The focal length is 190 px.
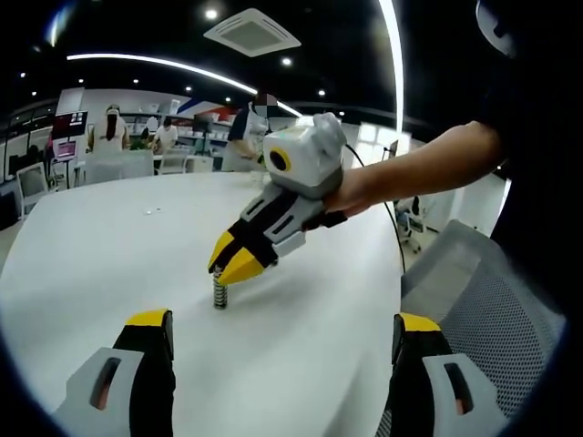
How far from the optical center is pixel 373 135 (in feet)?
14.657

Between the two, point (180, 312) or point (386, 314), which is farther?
point (386, 314)

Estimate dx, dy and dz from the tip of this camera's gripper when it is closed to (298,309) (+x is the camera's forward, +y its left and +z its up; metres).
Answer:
(0.111, -0.009, -0.046)

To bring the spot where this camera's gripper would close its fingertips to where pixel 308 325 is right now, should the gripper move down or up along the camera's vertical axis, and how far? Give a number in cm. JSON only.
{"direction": "down", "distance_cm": 5.7}

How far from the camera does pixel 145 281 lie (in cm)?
20.0

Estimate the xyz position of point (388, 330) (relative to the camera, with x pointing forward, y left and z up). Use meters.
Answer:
(0.201, -0.132, -0.137)

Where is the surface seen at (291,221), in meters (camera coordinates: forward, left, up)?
(0.189, -0.004, 0.004)

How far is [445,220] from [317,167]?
549.5 centimetres

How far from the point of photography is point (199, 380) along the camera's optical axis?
0.111 meters

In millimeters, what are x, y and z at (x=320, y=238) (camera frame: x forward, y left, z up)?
(468, -79, -30)

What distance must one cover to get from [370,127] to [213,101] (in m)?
4.478

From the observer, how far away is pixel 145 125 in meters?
3.274

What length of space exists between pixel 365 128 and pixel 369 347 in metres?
5.556

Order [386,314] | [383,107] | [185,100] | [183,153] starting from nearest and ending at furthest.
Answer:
[386,314], [183,153], [383,107], [185,100]

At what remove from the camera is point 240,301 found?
221 millimetres

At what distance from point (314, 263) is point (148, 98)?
5.452 metres

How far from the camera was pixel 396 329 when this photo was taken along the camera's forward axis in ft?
0.291

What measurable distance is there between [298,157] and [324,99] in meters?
5.186

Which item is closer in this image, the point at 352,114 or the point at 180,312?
the point at 180,312

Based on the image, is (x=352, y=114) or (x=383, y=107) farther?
(x=352, y=114)

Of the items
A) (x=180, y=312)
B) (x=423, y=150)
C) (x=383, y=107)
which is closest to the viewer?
(x=180, y=312)

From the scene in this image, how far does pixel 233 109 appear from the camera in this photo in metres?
4.946

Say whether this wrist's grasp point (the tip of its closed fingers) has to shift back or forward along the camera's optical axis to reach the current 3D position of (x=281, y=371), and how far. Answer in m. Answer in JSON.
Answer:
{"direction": "forward", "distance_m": 0.024}

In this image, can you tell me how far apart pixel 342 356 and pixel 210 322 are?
144 mm

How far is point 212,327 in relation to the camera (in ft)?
0.566

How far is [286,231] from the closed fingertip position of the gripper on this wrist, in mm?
87

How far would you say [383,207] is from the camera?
1176 millimetres
